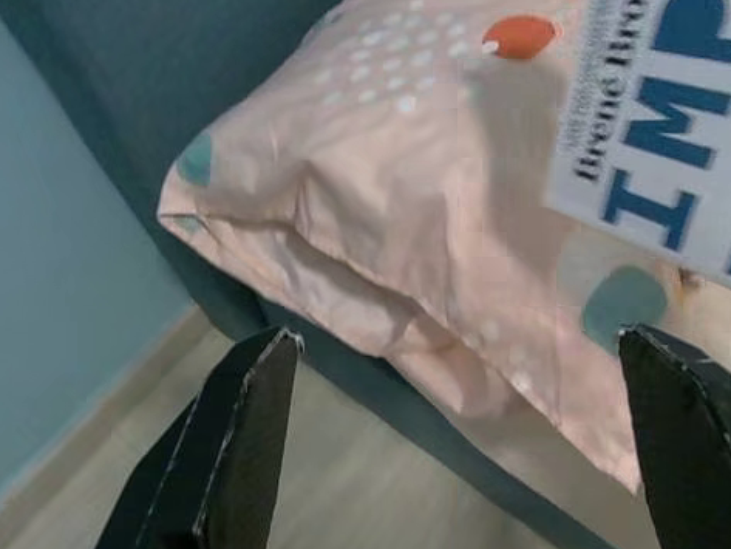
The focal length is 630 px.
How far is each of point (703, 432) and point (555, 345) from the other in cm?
28.9

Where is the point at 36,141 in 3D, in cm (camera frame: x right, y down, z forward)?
(-27.7, -11.2, 56.1)

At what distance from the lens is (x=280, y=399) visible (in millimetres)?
104

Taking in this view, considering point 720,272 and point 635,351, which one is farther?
point 720,272

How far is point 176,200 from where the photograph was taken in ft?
1.644

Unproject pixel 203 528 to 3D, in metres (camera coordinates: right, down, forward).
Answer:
(-0.017, 0.027, 0.070)

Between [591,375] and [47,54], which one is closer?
[591,375]

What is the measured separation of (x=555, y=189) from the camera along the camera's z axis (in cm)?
27.4

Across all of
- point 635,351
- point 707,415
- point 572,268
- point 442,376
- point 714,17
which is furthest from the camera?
point 442,376

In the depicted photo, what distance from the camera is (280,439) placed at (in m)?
0.103

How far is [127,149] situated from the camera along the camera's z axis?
1.773 feet

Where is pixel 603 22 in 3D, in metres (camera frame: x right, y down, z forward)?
(0.092, -0.098, 0.241)

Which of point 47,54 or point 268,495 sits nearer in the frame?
point 268,495

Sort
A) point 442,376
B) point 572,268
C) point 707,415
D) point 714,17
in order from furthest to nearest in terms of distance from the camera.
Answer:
point 442,376
point 572,268
point 714,17
point 707,415

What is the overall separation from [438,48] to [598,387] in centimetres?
24.2

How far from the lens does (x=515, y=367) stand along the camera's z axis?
0.379 metres

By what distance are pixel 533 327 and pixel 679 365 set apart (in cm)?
28.0

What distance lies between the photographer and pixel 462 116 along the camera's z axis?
38.7 cm

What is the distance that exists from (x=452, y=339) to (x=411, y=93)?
166 millimetres

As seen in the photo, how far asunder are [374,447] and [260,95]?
0.498m

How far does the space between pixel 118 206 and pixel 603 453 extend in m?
0.533

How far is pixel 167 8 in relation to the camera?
48.0cm

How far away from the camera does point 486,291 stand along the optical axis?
374mm
